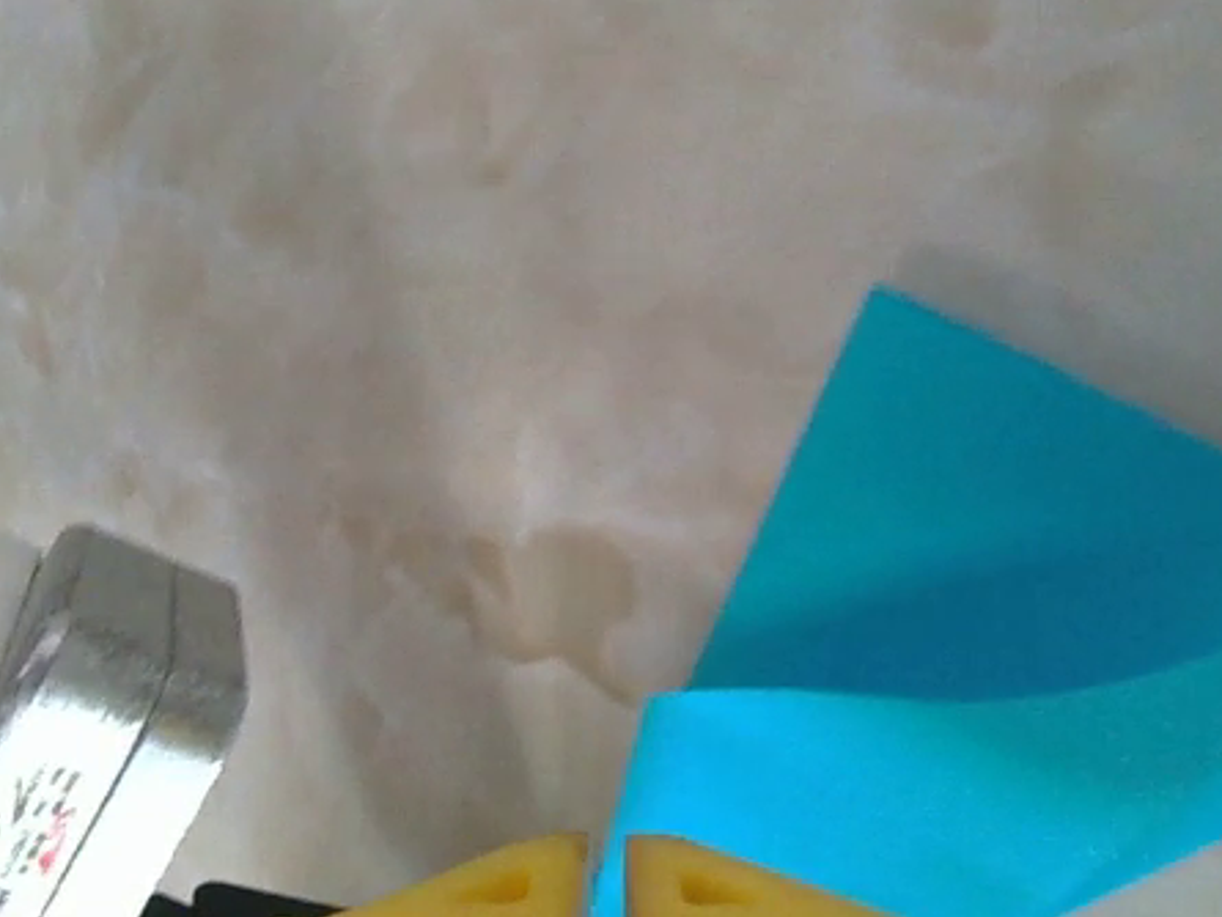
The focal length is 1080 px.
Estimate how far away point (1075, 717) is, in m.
0.128
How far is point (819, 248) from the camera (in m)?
0.155
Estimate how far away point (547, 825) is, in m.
0.189
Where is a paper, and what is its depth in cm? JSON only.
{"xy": [1033, 646], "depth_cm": 13.4}
